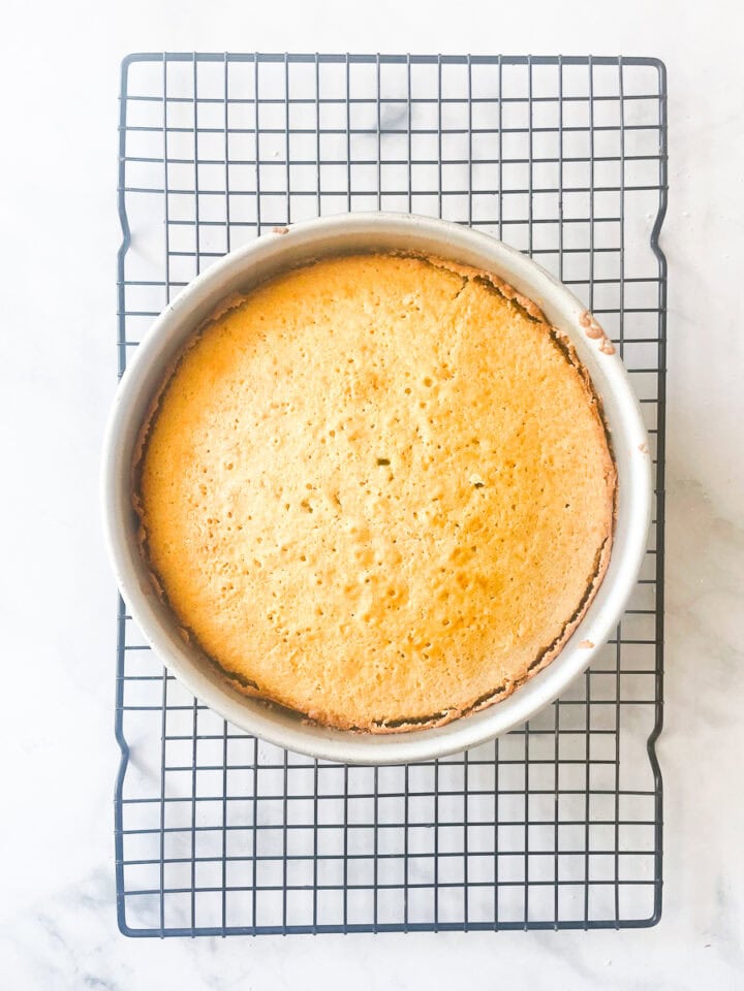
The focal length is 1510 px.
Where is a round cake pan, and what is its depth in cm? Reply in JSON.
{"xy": [243, 280], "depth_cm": 67.0}
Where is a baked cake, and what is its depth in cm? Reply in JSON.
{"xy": [378, 489], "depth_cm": 66.0}
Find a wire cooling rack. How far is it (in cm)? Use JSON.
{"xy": [581, 747], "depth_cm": 78.5}
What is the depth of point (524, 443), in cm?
66.4
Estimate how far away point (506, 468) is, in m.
0.662
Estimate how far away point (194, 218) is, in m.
0.781
